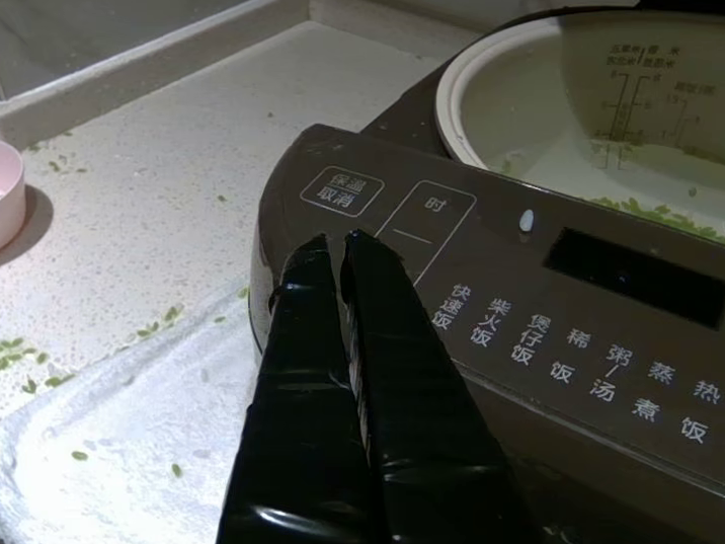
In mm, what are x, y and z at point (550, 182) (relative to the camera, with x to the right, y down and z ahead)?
(110, -53, 401)

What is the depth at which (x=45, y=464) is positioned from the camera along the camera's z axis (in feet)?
1.067

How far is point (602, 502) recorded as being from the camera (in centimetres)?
14.1

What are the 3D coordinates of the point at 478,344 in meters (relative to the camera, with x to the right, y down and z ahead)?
(0.027, 0.018, 0.159)

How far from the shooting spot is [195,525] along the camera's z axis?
1.006ft

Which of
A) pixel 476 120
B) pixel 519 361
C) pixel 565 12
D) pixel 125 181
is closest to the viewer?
pixel 519 361

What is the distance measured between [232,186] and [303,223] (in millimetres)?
356

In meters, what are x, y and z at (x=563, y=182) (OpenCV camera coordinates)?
(0.118, -0.053, 0.404)

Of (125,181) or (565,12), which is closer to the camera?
(565,12)

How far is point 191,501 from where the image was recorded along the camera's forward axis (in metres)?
0.316

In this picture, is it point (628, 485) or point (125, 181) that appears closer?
point (628, 485)

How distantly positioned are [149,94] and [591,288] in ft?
1.884

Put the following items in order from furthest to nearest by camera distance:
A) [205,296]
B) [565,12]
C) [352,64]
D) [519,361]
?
[352,64] → [205,296] → [565,12] → [519,361]

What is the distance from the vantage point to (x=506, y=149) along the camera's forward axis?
37.4cm

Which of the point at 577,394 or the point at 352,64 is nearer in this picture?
the point at 577,394

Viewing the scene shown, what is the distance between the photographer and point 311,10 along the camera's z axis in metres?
0.786

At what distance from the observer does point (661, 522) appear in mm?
135

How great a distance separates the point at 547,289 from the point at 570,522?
0.055 metres

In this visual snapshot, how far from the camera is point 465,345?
159mm

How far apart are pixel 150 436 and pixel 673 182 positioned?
0.340 m

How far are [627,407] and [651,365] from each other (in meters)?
0.013

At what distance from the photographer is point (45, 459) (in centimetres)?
32.7

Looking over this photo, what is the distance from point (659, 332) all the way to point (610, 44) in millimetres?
266
